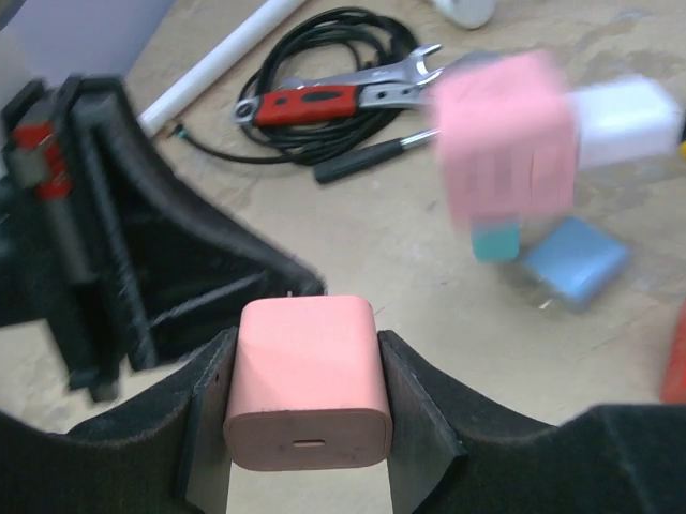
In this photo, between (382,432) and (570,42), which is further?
(570,42)

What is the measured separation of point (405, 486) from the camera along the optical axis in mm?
105

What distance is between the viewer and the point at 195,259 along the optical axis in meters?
0.162

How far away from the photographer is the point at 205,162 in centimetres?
47.4

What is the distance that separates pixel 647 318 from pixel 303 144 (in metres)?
0.287

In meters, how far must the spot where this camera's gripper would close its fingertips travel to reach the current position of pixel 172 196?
0.066

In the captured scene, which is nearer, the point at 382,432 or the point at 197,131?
the point at 382,432

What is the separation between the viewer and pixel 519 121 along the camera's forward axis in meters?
0.191

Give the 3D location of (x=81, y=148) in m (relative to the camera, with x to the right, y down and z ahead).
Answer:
(-0.072, -0.030, 0.124)

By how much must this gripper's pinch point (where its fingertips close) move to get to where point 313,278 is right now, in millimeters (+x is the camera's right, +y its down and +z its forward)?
(-3, -19, 55)

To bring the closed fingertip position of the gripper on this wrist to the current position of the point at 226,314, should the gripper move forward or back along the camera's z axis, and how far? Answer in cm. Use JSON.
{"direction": "forward", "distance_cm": 3.6}

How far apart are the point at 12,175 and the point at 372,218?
0.922ft

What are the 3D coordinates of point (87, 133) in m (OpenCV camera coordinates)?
(-0.070, -0.034, 0.123)

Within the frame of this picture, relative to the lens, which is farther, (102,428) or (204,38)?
(204,38)

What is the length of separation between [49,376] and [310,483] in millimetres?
299

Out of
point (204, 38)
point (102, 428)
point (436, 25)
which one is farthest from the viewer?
point (204, 38)

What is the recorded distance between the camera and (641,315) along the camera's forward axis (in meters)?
0.279

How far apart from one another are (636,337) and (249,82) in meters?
0.411

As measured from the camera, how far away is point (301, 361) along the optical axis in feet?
0.396

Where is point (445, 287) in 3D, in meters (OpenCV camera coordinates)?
(0.071, 0.021, 0.329)

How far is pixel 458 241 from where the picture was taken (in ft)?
1.114

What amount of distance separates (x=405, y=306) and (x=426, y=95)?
0.570ft

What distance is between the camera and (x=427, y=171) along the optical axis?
0.372 m

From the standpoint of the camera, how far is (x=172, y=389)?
0.093 meters

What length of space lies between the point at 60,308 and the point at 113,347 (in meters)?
0.028

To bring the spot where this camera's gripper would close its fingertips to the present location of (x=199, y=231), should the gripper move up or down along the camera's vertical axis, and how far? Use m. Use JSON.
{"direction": "up", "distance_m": 0.037}

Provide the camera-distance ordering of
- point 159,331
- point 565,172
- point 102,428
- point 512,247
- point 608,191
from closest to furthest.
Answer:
point 102,428 < point 159,331 < point 565,172 < point 512,247 < point 608,191
